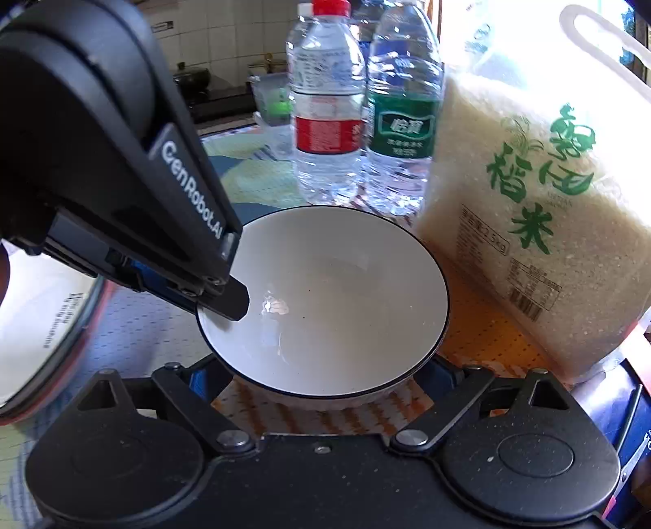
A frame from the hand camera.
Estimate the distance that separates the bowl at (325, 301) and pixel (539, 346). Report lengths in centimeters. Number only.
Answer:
16.0
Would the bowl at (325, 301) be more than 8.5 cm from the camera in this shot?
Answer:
Yes.
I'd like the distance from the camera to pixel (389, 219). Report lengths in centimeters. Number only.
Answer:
29.7
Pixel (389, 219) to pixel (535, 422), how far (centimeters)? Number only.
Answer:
26.3
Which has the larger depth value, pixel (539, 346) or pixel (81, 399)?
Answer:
pixel (539, 346)
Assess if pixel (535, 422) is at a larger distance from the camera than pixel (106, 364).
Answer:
No.
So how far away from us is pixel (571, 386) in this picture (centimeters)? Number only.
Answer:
15.7
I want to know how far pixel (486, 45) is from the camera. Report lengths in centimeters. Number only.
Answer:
14.1
